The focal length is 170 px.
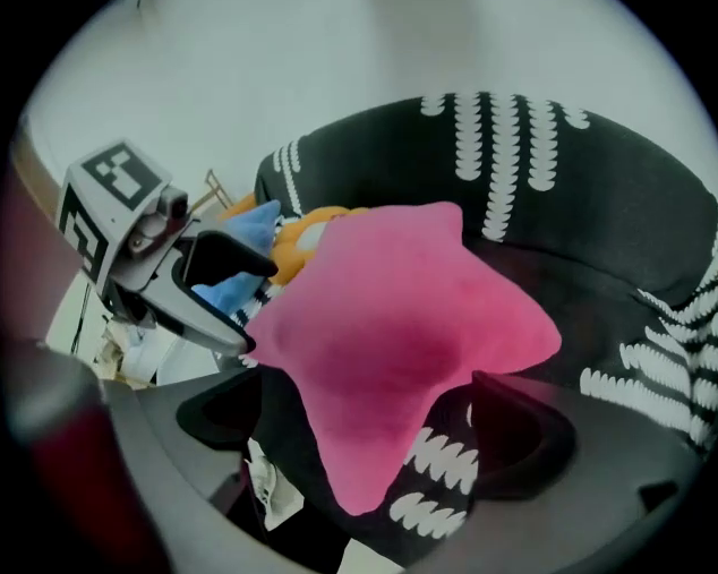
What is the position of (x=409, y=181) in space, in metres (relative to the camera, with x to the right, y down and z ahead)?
(0.113, -0.238, 0.342)

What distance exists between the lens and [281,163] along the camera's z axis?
1.829 feet

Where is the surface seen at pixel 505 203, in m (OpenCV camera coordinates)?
(0.271, -0.157, 0.240)

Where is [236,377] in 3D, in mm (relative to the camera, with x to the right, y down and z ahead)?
(-72, 53, 81)

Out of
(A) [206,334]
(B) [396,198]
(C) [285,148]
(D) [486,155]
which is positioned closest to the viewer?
(A) [206,334]

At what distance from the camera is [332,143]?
0.40 m

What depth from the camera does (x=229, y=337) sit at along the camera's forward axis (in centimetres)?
10.9

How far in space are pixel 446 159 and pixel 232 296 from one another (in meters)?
0.51

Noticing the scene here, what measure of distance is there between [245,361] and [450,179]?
542 millimetres

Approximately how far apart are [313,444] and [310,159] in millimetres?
687

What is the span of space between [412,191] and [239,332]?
1.338 feet

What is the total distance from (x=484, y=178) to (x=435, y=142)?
0.388 feet

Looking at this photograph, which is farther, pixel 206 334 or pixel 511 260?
pixel 511 260

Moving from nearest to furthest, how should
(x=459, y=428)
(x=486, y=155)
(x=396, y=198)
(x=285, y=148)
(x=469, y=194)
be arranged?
(x=459, y=428) < (x=486, y=155) < (x=469, y=194) < (x=396, y=198) < (x=285, y=148)

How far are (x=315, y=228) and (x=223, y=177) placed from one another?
125.1cm

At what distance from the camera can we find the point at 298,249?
1.256 ft

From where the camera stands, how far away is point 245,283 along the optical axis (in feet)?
1.07

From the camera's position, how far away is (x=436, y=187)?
1.026 ft

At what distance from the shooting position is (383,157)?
0.34 m

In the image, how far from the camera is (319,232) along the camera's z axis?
391mm

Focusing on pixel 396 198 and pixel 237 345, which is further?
pixel 396 198

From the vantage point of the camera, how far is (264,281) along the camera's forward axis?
0.41m

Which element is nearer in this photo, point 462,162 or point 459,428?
point 459,428
